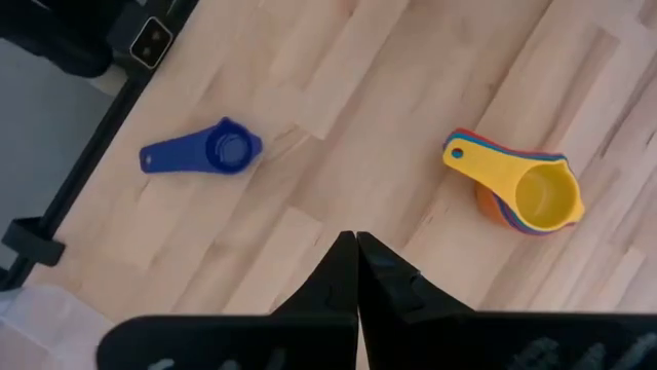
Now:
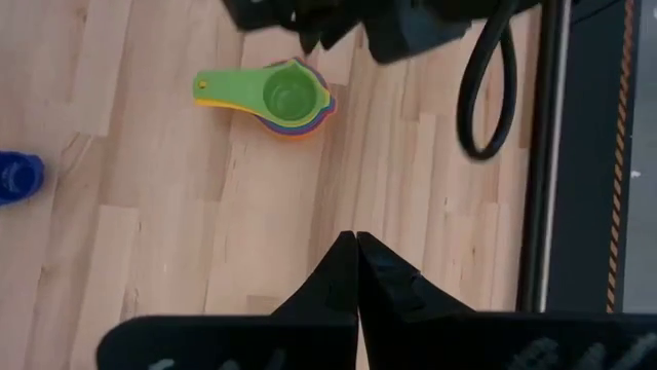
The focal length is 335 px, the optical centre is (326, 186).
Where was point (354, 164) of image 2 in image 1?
[543, 270]
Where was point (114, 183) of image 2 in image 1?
[310, 189]
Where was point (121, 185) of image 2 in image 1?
[316, 194]
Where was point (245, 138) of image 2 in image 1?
[452, 199]
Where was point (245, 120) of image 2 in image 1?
[459, 181]
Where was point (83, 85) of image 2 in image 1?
[322, 81]
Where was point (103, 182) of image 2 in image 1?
[301, 184]
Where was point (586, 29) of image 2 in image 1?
out of view
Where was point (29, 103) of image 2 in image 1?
[265, 77]
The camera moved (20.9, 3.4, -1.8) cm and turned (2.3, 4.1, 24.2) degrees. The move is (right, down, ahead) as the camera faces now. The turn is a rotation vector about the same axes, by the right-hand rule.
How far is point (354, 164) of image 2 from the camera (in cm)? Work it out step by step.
Same point in image 1: (543, 270)
Lens distortion: small
With the camera's turn undone = (543, 270) rotated by (-2.3, -4.1, -24.2) degrees = (529, 192)
Disparity in x = 529 - 354 = 175 px
Pixels from centre = 529 - 326 = 203 px
Depth = (focal length * move right - pixels from centre * move ahead) / disparity = (335 * 20.9 - 203 * (-1.8)) / 175 = (7001.5 - (-365.4)) / 175 = 7366.9 / 175 = 42.1 cm
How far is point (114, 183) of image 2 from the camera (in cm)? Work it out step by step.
Same point in image 1: (310, 189)
Lens distortion: small
With the camera's turn undone = (310, 189) rotated by (-2.3, -4.1, -24.2) degrees = (292, 213)
Disparity in x = 292 - 114 = 178 px
Pixels from centre = 292 - 326 = -34 px
Depth = (focal length * move right - pixels from centre * move ahead) / disparity = (335 * 20.9 - (-34) * (-1.8)) / 178 = (7001.5 - 61.2) / 178 = 6940.3 / 178 = 39.0 cm
